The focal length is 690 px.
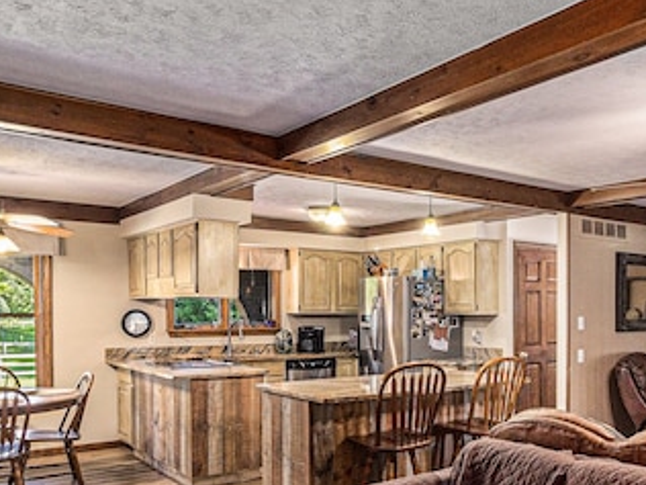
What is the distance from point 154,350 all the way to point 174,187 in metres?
2.08

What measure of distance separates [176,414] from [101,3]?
151 inches

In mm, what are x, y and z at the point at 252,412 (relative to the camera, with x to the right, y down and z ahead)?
(-550, 1383, 5674)

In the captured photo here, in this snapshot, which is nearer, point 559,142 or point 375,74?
point 375,74

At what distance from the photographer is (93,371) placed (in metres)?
7.00

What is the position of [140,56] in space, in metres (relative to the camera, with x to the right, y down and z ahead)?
(-0.70, -0.73, 2.98)

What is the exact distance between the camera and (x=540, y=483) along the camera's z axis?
2.60m

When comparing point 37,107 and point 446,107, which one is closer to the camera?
point 446,107

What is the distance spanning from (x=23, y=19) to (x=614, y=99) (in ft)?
7.93

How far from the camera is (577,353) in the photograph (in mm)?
5654

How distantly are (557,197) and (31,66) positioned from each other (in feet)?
13.1

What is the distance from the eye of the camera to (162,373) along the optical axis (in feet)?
19.3

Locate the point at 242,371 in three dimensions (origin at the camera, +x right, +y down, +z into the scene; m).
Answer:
(-0.63, 1.06, 5.74)

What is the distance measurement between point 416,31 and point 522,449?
1769 mm

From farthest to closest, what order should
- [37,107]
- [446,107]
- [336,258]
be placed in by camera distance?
[336,258]
[37,107]
[446,107]

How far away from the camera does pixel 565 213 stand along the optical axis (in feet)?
18.5

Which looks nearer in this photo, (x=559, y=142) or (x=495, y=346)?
(x=559, y=142)

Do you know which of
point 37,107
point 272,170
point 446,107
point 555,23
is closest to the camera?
point 555,23

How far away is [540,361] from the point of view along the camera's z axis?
22.1 feet

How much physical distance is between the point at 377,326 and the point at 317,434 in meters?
2.93

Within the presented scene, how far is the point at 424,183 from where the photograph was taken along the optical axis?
486 cm

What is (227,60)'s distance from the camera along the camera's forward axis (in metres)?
2.96

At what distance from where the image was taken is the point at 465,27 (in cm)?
248
